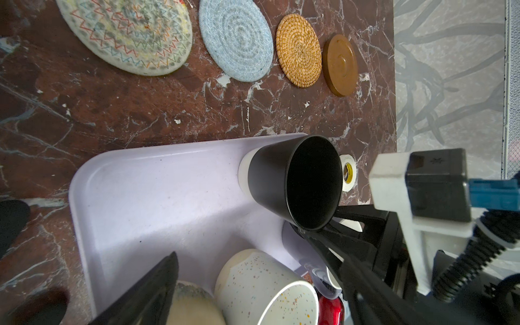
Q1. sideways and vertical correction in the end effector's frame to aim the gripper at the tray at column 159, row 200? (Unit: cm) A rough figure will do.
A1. left by 10; down by 3

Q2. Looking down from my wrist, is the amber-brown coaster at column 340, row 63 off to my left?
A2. nope

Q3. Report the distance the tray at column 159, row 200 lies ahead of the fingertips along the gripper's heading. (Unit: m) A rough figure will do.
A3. 0.09

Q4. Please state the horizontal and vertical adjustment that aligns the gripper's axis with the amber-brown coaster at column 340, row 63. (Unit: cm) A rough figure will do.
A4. right by 17; up by 9

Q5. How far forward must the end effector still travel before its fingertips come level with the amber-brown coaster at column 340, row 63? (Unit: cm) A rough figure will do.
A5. 34

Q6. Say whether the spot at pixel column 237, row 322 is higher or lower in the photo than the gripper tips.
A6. lower

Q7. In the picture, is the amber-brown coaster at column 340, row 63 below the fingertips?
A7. nope

